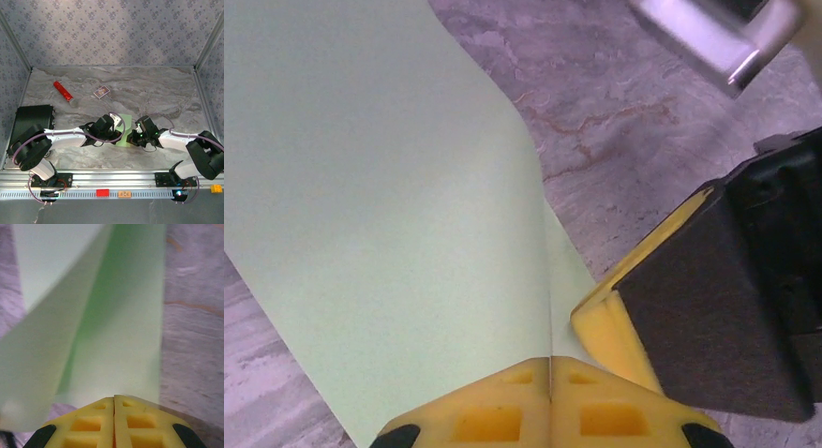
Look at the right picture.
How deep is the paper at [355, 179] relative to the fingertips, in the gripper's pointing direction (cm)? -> 5.9 cm or so.
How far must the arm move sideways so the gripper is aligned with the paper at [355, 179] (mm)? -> For the paper at [355, 179]: 63 mm left.
